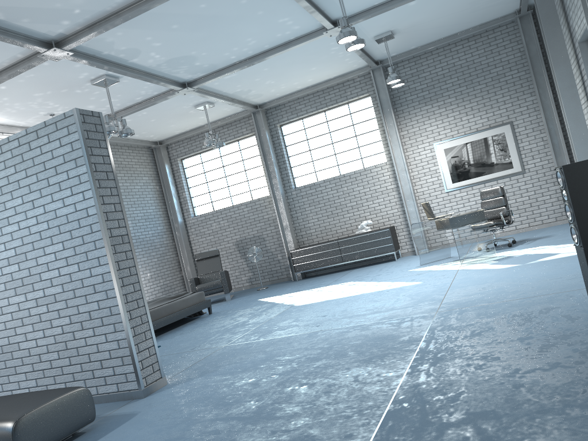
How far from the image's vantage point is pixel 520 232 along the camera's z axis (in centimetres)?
974

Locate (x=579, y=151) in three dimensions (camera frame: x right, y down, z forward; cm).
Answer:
(367, -89, 656)

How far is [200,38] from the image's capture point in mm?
7143

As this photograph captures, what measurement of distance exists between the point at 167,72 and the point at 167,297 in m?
3.67

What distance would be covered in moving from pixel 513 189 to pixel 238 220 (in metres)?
6.02

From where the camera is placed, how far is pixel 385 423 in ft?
8.38

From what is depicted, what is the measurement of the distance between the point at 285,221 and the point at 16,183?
7149 mm

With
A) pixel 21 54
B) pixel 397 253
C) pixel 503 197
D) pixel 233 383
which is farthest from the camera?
pixel 397 253

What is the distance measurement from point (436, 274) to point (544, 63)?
507 centimetres

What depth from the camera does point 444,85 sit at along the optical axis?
33.1ft

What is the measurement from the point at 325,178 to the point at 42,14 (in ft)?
22.6

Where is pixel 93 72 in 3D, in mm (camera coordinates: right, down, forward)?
(-2917, -2157, 7401)

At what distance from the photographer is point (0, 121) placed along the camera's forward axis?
27.8 feet

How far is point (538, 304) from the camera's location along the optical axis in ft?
13.5

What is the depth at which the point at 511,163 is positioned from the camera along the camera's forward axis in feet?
31.9

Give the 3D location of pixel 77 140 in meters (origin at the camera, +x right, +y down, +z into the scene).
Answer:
(-1.84, -0.68, 4.31)

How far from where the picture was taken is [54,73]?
7115 millimetres

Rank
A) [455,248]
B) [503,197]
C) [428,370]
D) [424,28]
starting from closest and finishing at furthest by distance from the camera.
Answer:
1. [428,370]
2. [503,197]
3. [424,28]
4. [455,248]

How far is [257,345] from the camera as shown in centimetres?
525

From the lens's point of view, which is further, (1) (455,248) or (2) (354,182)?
(2) (354,182)

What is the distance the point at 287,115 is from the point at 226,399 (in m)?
8.60

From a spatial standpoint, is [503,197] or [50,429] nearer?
[50,429]

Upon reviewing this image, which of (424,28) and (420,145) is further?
(420,145)
